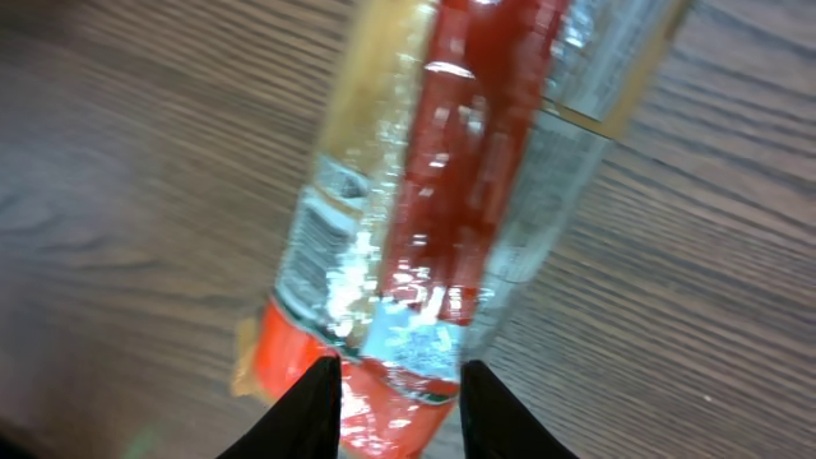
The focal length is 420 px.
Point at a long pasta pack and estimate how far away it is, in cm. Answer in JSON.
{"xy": [429, 222], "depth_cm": 11.3}
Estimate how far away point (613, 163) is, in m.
0.132
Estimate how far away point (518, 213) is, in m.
0.114
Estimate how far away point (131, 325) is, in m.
0.222
